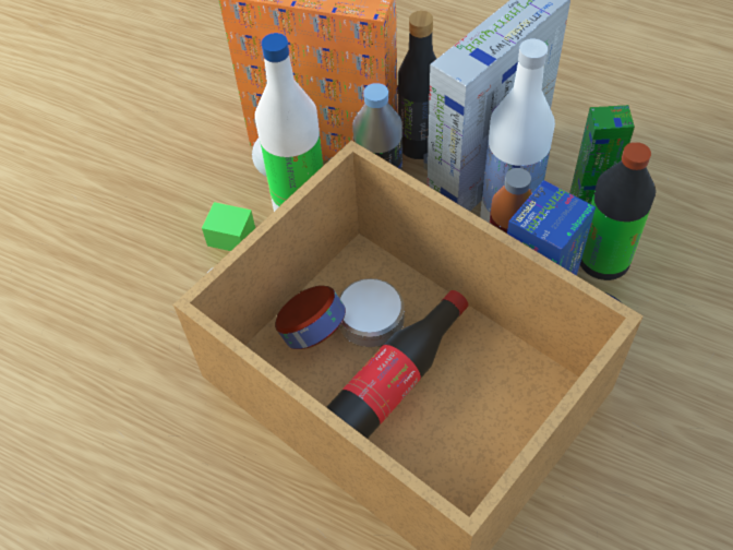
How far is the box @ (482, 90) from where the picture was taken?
~106.1 cm
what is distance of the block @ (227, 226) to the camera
~120.1 cm
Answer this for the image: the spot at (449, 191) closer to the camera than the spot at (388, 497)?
No
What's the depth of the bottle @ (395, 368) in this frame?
~105.2 cm
